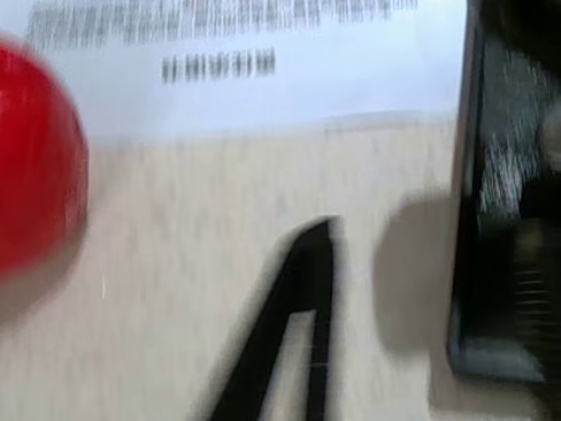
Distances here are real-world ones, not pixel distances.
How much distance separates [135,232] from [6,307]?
0.045 meters

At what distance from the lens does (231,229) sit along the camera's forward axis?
0.820 ft

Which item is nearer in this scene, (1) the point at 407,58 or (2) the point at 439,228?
(2) the point at 439,228

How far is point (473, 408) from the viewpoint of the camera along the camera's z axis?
20.1 cm

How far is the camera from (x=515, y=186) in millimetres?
240

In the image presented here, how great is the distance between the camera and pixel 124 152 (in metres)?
0.277

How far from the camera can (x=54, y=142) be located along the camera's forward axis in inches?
8.94

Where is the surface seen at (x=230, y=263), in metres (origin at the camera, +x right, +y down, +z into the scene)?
(-0.015, 0.017, 0.241)

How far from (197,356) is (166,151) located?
86mm

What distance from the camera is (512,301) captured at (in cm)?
21.5

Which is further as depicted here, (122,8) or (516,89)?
(122,8)

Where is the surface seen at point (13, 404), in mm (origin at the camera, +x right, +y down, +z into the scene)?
(-74, 55, 215)

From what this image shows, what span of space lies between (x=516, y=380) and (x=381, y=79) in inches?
5.48

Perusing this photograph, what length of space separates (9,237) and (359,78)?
143 millimetres

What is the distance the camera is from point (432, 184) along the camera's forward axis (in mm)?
258

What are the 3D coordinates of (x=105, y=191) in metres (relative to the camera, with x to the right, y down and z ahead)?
(-0.059, -0.006, 0.266)

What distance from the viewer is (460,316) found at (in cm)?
21.2

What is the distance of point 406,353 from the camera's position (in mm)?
214

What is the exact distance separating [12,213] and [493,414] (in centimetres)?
14.8
